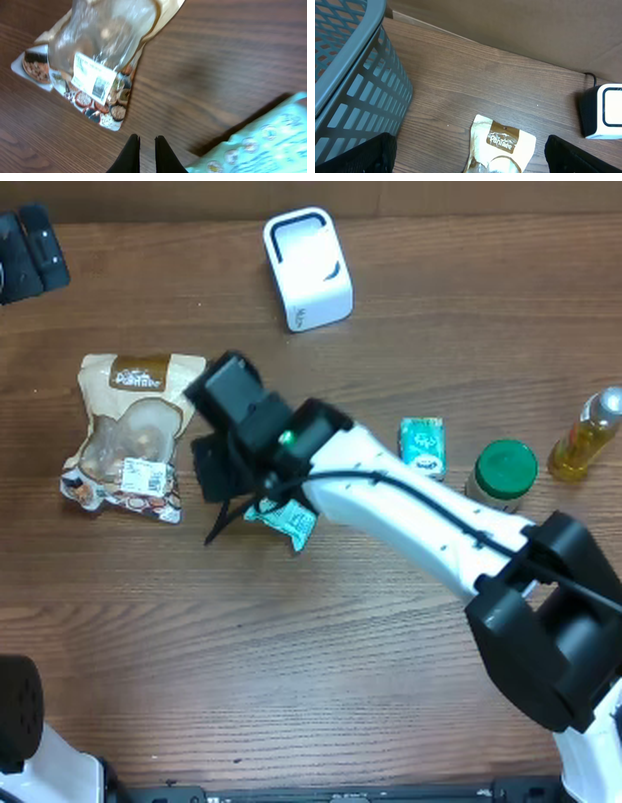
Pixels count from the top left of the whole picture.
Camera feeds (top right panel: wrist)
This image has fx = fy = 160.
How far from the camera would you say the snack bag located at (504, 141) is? ~14.4 inches
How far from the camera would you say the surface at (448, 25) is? ~19.2 inches
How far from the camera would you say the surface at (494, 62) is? ~18.1 inches
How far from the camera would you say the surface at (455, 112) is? ~15.9 inches
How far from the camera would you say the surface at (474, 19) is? ~16.6 inches
